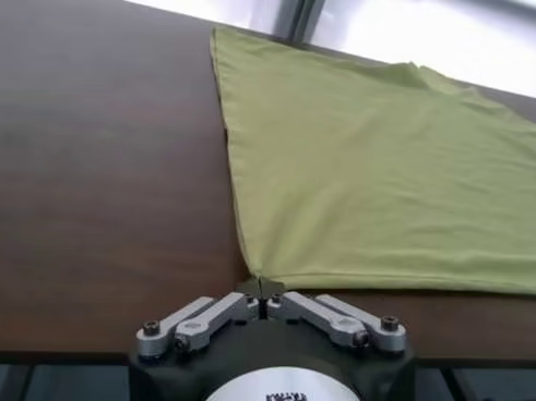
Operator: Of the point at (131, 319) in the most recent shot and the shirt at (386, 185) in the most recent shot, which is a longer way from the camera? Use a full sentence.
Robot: Out of the point at (131, 319) in the most recent shot and the shirt at (386, 185) in the most recent shot, the one further from the camera is the shirt at (386, 185) in the most recent shot.
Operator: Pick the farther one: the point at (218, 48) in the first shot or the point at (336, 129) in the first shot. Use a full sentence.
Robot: Comparing the point at (218, 48) in the first shot with the point at (336, 129) in the first shot, the object at greater depth is the point at (218, 48) in the first shot.
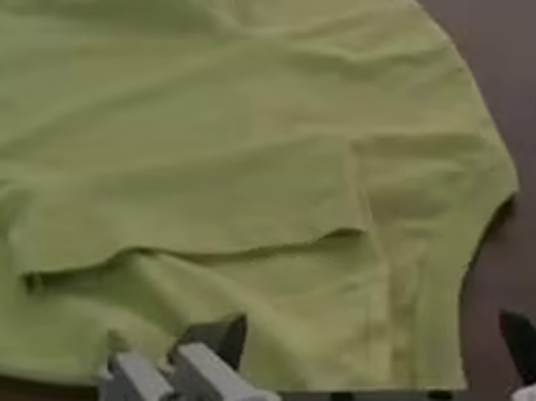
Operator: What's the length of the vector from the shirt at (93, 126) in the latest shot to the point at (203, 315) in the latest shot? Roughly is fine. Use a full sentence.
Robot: In the real scene, the shirt at (93, 126) in the latest shot and the point at (203, 315) in the latest shot are separated by 17 cm, point to point.
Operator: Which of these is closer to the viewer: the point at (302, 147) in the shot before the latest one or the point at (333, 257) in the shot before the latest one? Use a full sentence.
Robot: Looking at the point at (302, 147) in the shot before the latest one and the point at (333, 257) in the shot before the latest one, what sits nearer the lens is the point at (333, 257) in the shot before the latest one.
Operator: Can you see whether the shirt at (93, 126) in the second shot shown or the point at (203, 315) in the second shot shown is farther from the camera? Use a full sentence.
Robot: Comparing how far the shirt at (93, 126) in the second shot shown and the point at (203, 315) in the second shot shown are from the camera, the farther is the shirt at (93, 126) in the second shot shown.
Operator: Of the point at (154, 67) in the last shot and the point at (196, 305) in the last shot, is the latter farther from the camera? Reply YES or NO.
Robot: NO
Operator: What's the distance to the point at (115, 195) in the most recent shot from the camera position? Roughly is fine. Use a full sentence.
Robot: The point at (115, 195) in the most recent shot appears at a camera distance of 38 cm.
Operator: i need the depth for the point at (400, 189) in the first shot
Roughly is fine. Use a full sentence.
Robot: The distance between the camera and the point at (400, 189) in the first shot comes out to 38 cm.
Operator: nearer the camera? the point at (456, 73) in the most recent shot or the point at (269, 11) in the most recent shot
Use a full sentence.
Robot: From the camera's viewpoint, the closer of the point at (456, 73) in the most recent shot and the point at (269, 11) in the most recent shot is the point at (456, 73) in the most recent shot.
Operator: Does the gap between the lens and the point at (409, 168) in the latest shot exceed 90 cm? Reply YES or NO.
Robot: NO
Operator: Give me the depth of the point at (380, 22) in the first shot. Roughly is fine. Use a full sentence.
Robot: From where the picture was taken, the point at (380, 22) in the first shot is about 84 cm away.
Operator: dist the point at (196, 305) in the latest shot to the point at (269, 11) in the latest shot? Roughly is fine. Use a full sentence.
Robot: Between the point at (196, 305) in the latest shot and the point at (269, 11) in the latest shot, the distance is 27 cm.
